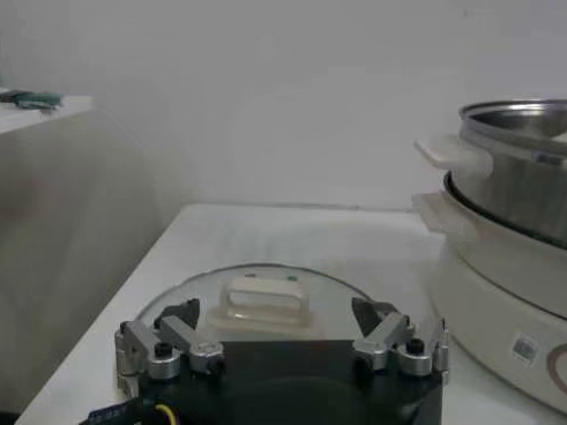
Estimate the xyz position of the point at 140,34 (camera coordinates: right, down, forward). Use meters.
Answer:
(-0.243, -0.302, 0.625)

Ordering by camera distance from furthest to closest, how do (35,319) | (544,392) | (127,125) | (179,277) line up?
(35,319)
(127,125)
(179,277)
(544,392)

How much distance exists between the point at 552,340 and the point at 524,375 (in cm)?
4.4

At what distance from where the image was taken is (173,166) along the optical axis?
27.92 inches

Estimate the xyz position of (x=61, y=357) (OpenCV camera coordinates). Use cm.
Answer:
(-56.5, 36.8, 91.7)

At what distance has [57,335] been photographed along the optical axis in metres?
0.891

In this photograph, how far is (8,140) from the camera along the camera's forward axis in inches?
27.93

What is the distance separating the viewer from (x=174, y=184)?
722mm

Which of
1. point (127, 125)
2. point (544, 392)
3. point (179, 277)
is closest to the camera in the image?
point (544, 392)

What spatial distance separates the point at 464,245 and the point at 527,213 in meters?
0.071

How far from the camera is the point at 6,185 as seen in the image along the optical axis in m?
0.745

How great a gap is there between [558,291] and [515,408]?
11.1 cm

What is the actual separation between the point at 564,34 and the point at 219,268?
2.005 feet

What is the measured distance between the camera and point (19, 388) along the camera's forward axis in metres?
0.976

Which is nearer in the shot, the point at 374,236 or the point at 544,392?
the point at 544,392

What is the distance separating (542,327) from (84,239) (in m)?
0.788

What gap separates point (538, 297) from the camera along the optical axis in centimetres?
30.5

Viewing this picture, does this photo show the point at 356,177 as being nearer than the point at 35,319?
Yes

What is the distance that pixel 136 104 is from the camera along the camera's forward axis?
670mm

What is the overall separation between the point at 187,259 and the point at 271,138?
0.891ft

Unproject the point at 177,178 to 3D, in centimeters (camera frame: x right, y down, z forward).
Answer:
(-20.6, -6.5, 71.8)

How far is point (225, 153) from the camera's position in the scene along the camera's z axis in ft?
2.274
